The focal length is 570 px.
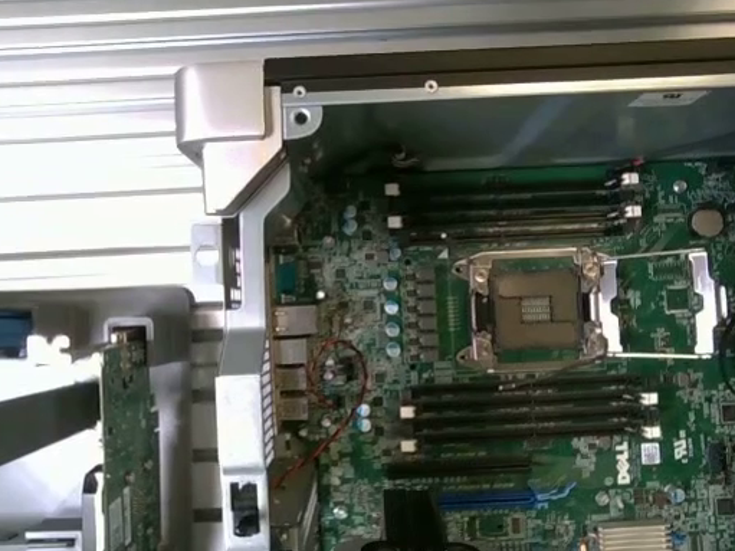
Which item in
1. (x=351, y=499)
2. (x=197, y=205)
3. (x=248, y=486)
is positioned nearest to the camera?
(x=248, y=486)

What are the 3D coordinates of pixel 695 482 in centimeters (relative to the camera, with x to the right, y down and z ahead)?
(20.9, 13.2, 35.6)

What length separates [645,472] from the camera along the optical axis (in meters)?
0.357

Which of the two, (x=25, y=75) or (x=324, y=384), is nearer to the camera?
(x=324, y=384)

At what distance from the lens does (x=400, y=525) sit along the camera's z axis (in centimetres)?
12.6

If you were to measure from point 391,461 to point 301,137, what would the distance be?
0.222m

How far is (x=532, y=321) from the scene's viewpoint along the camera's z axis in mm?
362

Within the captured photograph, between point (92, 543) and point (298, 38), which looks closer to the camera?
point (92, 543)

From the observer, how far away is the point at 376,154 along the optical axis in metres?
0.325

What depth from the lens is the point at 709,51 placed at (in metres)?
0.218

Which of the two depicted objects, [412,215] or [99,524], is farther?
[412,215]

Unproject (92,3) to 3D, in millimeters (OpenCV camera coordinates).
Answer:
(-194, -192, 398)

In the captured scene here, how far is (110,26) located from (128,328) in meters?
0.220

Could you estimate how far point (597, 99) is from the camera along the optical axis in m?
0.233

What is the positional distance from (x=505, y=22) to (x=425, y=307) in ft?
0.675

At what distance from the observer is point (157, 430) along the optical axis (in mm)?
355

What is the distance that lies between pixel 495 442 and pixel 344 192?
186 millimetres

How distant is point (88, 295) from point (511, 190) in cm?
28.7

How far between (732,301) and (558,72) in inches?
9.35

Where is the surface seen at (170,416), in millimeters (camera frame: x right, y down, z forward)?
(-130, 93, 369)

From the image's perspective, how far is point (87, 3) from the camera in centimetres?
39.8

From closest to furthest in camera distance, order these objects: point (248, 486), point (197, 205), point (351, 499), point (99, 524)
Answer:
point (248, 486)
point (99, 524)
point (351, 499)
point (197, 205)

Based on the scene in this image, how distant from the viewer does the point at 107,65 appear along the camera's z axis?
0.395m
